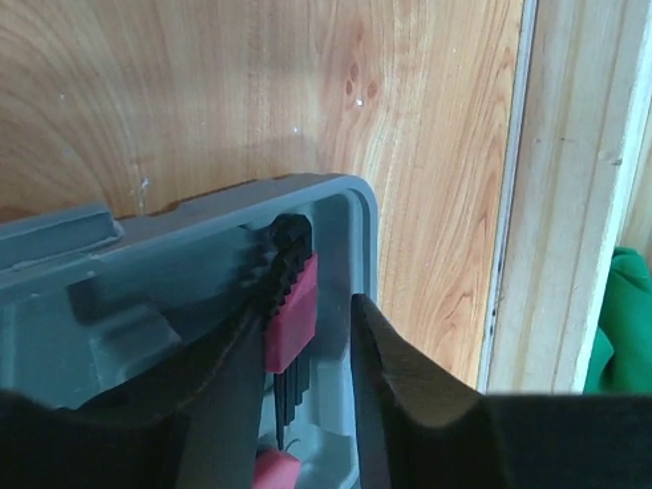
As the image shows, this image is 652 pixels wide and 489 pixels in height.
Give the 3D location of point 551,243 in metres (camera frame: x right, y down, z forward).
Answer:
(0.109, 0.000, 0.247)

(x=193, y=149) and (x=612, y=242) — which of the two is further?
(x=612, y=242)

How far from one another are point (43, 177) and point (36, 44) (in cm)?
2.6

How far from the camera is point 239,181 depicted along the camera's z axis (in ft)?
0.467

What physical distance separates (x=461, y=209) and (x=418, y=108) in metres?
0.062

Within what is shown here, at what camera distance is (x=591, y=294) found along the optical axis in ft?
0.788

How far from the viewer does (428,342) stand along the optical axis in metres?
0.245

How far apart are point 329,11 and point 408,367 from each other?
0.108m

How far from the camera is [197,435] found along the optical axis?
0.067 metres

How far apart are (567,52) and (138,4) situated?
0.183 metres

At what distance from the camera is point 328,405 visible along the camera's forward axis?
0.568 feet

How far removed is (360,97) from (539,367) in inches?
7.18

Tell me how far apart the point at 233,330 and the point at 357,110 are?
9.0 cm

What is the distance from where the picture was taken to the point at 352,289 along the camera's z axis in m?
0.157

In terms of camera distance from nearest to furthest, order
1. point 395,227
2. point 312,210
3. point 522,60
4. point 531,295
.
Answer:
point 312,210, point 395,227, point 522,60, point 531,295

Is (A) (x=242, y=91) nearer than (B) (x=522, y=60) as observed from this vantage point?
Yes

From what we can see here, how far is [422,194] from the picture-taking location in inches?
8.23

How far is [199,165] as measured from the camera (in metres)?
0.132

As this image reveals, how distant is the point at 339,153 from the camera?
0.168 m

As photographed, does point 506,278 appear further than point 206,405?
Yes

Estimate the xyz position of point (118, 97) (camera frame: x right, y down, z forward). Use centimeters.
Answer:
(-4.5, -3.2, 11.3)

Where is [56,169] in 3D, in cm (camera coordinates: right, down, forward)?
(-5.6, -1.6, 10.8)

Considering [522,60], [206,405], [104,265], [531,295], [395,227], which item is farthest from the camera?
[531,295]
